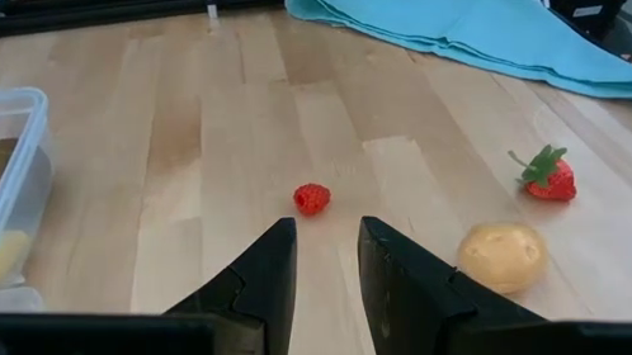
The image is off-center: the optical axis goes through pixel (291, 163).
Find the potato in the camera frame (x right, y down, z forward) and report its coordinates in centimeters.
12.3, 5.4, 23.9
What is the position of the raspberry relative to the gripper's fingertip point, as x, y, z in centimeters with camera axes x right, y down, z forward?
0.4, 0.5, 19.0
